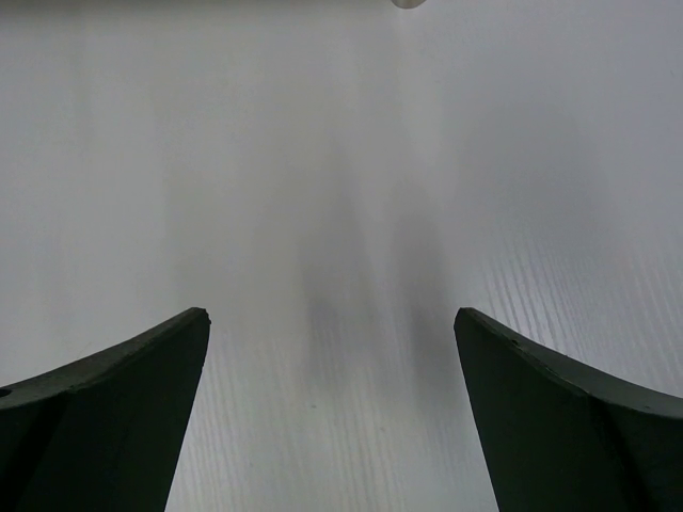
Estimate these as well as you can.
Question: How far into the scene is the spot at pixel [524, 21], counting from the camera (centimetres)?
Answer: It's roughly 23.1 centimetres from the lens.

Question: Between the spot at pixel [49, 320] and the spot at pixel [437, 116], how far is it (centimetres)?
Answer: About 27.1 centimetres apart.

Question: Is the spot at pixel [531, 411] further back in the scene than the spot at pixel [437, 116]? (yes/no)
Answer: No

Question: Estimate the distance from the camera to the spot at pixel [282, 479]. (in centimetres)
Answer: I'd estimate 22.7 centimetres.

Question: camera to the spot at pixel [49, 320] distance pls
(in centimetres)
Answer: Close to 26.6 centimetres.

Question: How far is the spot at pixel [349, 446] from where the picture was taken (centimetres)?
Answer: That's 22.2 centimetres.

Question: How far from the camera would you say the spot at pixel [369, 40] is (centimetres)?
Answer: Roughly 24.7 centimetres.

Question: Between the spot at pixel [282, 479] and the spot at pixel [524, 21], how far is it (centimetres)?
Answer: I get 28.7 centimetres.

